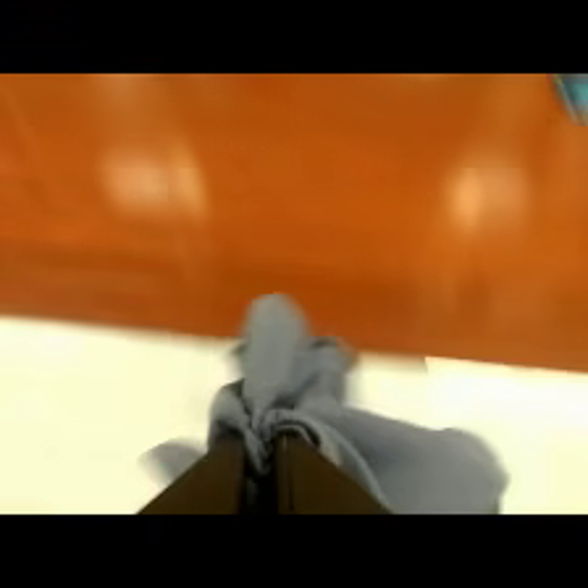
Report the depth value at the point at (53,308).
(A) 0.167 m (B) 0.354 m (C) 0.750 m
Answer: C
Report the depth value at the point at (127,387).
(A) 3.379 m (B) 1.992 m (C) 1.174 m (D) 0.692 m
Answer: D
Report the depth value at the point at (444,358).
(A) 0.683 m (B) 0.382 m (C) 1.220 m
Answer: A
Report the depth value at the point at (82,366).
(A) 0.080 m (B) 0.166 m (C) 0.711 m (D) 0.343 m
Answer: C
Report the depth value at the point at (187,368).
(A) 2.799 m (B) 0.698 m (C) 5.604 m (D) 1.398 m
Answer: B
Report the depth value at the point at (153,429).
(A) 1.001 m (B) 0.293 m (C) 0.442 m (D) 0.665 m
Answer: D
